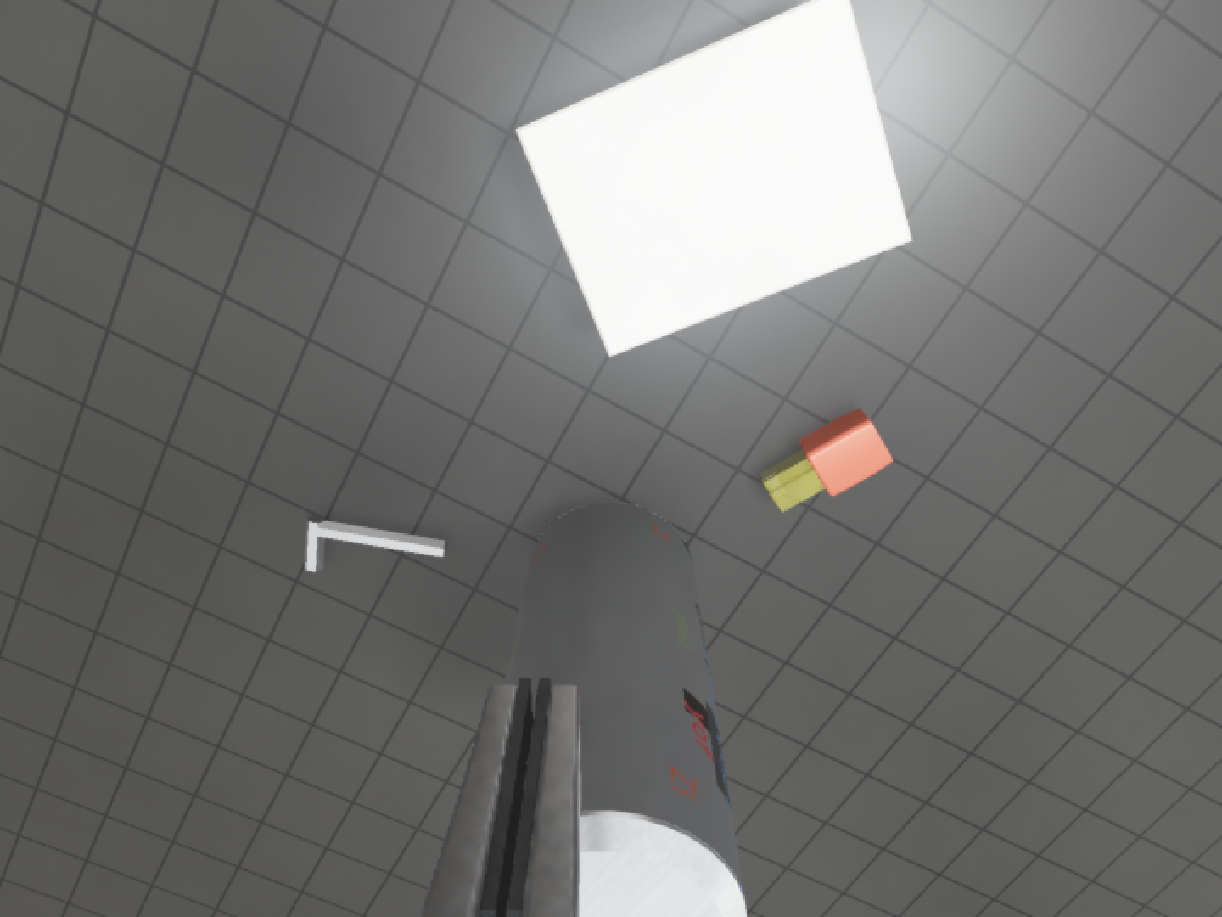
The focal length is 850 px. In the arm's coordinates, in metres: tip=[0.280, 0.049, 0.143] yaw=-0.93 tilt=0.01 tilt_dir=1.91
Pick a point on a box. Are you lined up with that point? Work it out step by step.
Box: at (720, 175)
Where the gripper would land: (586, 373)
Error right in the picture ≈ 0.033 m
Error up in the picture ≈ 0.058 m
Picture right, in the arm's axes = (cos(yaw), sin(yaw)) = (cos(-0.93), sin(-0.93)) = (0.598, -0.802)
Picture up, in the arm's axes = (-sin(yaw), cos(yaw)) = (0.802, 0.598)
Move = error right · picture right + error up · picture up = 0.033 · (0.598, -0.802) + 0.058 · (0.802, 0.598) = (0.066, 0.008) m
New position = tip + move = (0.280, 0.049) + (0.066, 0.008) = (0.346, 0.057) m
Distance to move = √(0.066² + 0.008²) = 0.066 m
Lined up (within 0.02 m)? 0.066 ≥ 0.02, so no
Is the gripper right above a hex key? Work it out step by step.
Hex key: at (362, 535)
Where the gripper would land: (586, 373)
Error right in the picture ≈ -0.070 m
Error up in the picture ≈ -0.052 m
Picture right, in the arm's axes = (cos(yaw), sin(yaw)) = (cos(-0.93), sin(-0.93)) = (0.598, -0.802)
Picture up, in the arm's axes = (-sin(yaw), cos(yaw)) = (0.802, 0.598)
Move = error right · picture right + error up · picture up = -0.070 · (0.598, -0.802) + (-0.052) · (0.802, 0.598) = (-0.084, 0.025) m
New position = tip + move = (0.280, 0.049) + (-0.084, 0.025) = (0.196, 0.074) m
Distance to move = √((-0.084)² + 0.025²) = 0.088 m
Lined up (within 0.02 m)? 0.088 ≥ 0.02, so no
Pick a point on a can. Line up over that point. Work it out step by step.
Can: at (635, 712)
Where the gripper would land: (586, 373)
Error right in the picture ≈ 0.014 m
Error up in the picture ≈ -0.042 m
Picture right, in the arm's axes = (cos(yaw), sin(yaw)) = (cos(-0.93), sin(-0.93)) = (0.598, -0.802)
Picture up, in the arm's axes = (-sin(yaw), cos(yaw)) = (0.802, 0.598)
Move = error right · picture right + error up · picture up = 0.014 · (0.598, -0.802) + (-0.042) · (0.802, 0.598) = (-0.025, -0.036) m
New position = tip + move = (0.280, 0.049) + (-0.025, -0.036) = (0.255, 0.013) m
Distance to move = √((-0.025)² + (-0.036)²) = 0.044 m
Lined up already (within 0.02 m)? 0.044 ≥ 0.02, so no
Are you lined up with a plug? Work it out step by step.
Plug: at (829, 461)
Where the gripper would land: (586, 373)
Error right in the picture ≈ 0.070 m
Error up in the picture ≈ -0.023 m
Picture right, in the arm's axes = (cos(yaw), sin(yaw)) = (cos(-0.93), sin(-0.93)) = (0.598, -0.802)
Picture up, in the arm's axes = (-sin(yaw), cos(yaw)) = (0.802, 0.598)
Move = error right · picture right + error up · picture up = 0.070 · (0.598, -0.802) + (-0.023) · (0.802, 0.598) = (0.023, -0.070) m
New position = tip + move = (0.280, 0.049) + (0.023, -0.070) = (0.303, -0.021) m
Distance to move = √(0.023² + (-0.070)²) = 0.074 m
Lined up (within 0.02 m)? 0.074 ≥ 0.02, so no
